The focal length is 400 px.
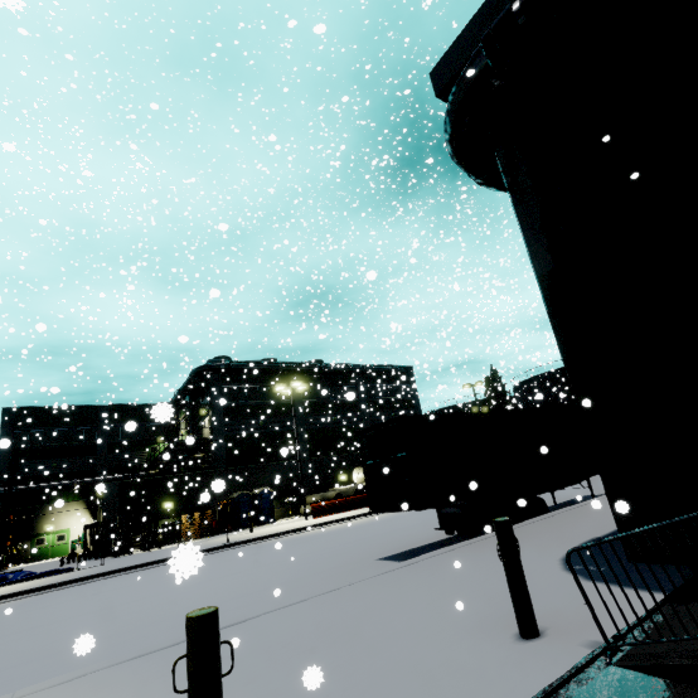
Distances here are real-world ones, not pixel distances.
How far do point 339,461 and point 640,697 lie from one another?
39.6 m

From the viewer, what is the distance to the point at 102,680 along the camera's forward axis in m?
5.13

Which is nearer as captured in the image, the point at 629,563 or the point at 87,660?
the point at 629,563

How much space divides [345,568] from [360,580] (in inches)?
124

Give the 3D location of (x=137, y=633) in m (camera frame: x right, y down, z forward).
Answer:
(-4.19, 5.71, 8.13)

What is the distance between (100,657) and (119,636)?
1167mm

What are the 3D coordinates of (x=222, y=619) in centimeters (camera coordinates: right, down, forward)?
(-250, 541, 801)

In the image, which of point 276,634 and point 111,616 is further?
point 111,616

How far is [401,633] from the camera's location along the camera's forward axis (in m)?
4.84

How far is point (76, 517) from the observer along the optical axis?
41799 millimetres

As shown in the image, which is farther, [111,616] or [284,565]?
[284,565]

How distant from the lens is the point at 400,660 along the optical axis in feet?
13.4

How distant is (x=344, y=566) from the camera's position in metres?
11.1

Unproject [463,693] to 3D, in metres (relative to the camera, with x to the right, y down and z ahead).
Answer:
(0.96, 2.91, 3.27)

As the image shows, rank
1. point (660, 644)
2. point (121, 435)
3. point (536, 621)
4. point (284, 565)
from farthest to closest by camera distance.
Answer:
point (121, 435) > point (284, 565) > point (536, 621) > point (660, 644)

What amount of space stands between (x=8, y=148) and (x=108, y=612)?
1082cm

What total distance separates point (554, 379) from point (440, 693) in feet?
187

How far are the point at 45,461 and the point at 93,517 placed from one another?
24.3ft

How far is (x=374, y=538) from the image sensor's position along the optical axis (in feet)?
50.4

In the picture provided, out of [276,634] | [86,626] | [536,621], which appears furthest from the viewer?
[86,626]

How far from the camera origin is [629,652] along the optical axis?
3.53 meters

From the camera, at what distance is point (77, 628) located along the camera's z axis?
31.4ft

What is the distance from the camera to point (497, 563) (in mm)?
7269
